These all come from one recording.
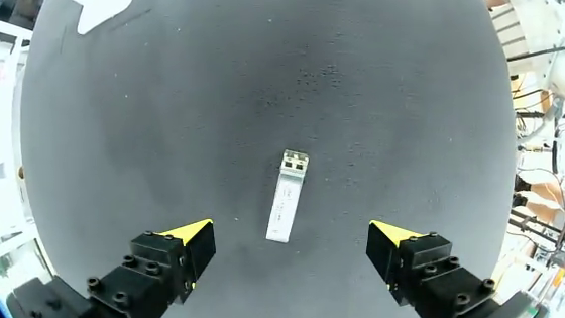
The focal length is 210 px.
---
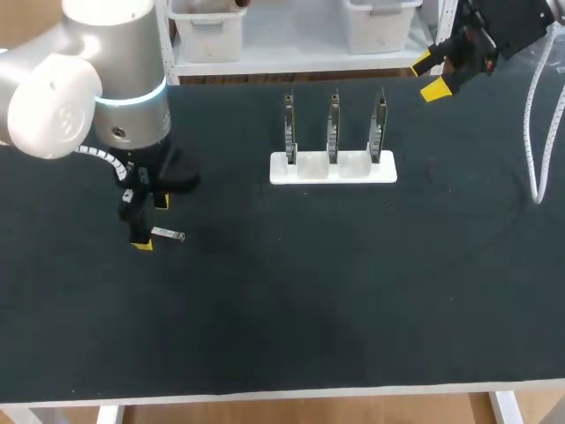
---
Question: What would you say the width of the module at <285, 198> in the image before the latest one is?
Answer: 14 mm

